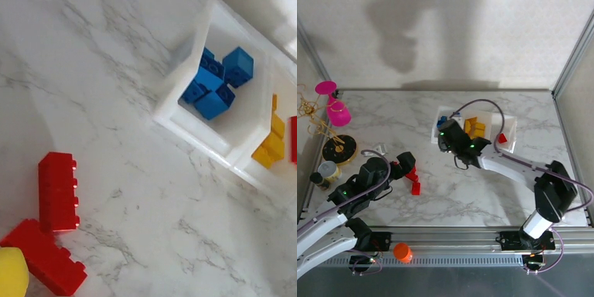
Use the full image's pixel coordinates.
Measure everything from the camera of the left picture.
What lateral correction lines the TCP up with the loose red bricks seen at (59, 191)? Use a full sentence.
To be in line with the loose red bricks seen at (59, 191), the fingertips should slide 0.094 m left.

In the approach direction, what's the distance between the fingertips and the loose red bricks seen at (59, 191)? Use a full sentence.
The gripper's remaining advance to be level with the loose red bricks seen at (59, 191) is 0.127 m.

